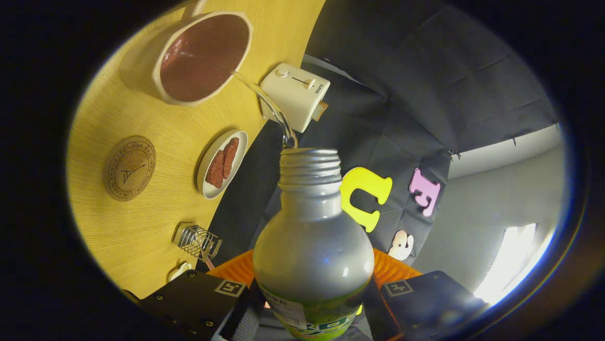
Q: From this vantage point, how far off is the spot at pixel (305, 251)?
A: It's roughly 6.8 cm from the lens.
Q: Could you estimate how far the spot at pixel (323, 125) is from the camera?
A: Somewhere near 82.0 cm.
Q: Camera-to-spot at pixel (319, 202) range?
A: It's 7.6 cm away.
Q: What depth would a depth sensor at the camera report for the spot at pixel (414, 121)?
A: The spot at pixel (414, 121) sits about 101.4 cm away.
